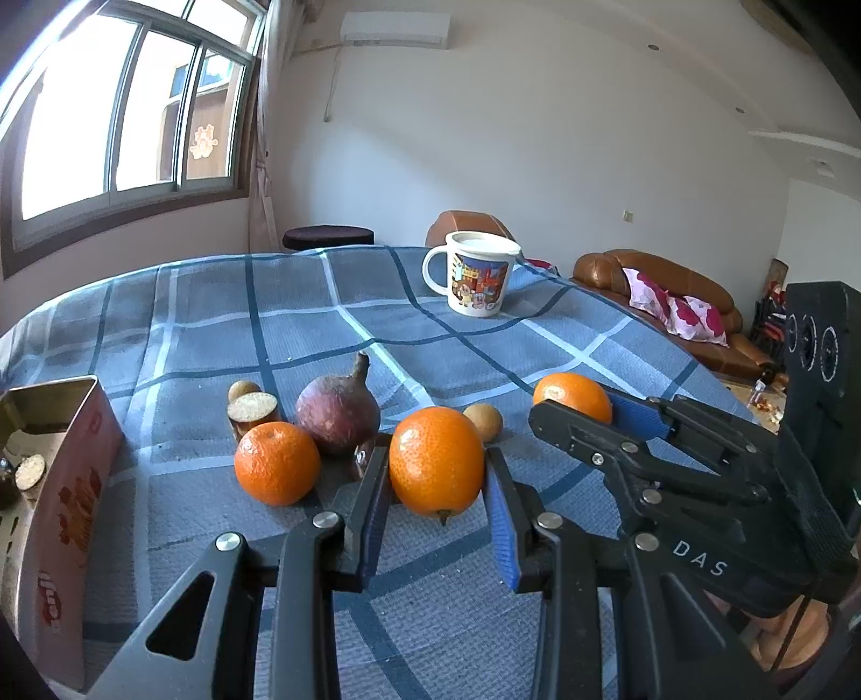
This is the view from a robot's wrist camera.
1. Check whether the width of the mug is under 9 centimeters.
no
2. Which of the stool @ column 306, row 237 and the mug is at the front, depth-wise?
the mug
